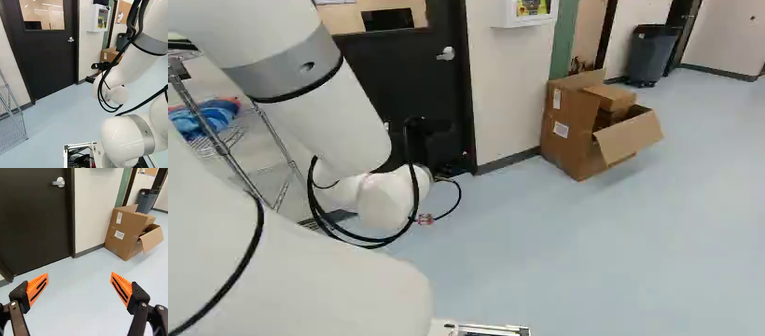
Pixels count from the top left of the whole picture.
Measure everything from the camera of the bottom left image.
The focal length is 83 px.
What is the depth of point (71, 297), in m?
0.934
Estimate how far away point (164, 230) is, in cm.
229.4
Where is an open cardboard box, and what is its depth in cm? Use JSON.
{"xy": [125, 232], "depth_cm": 117.8}
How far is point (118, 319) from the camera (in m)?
0.775
